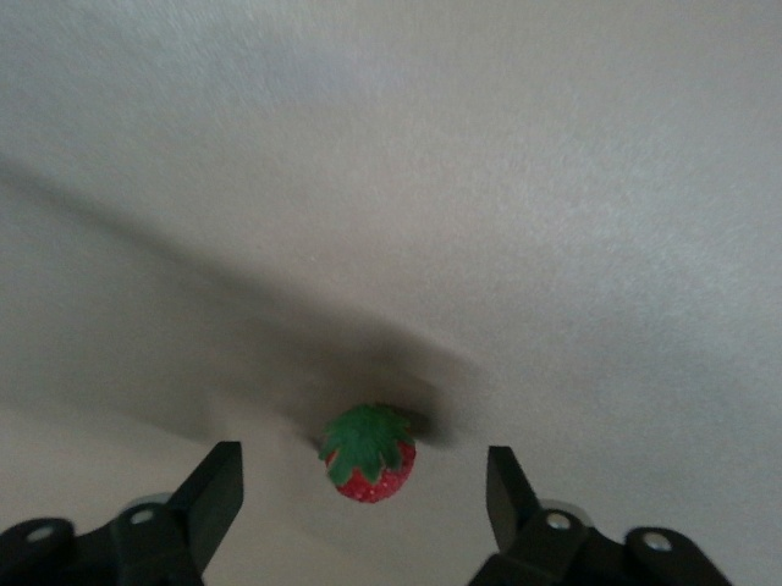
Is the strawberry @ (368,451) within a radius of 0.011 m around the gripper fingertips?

no

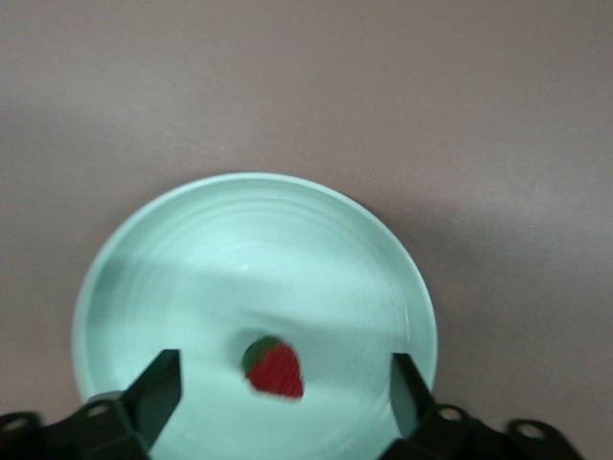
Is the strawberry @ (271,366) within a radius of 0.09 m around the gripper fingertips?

yes

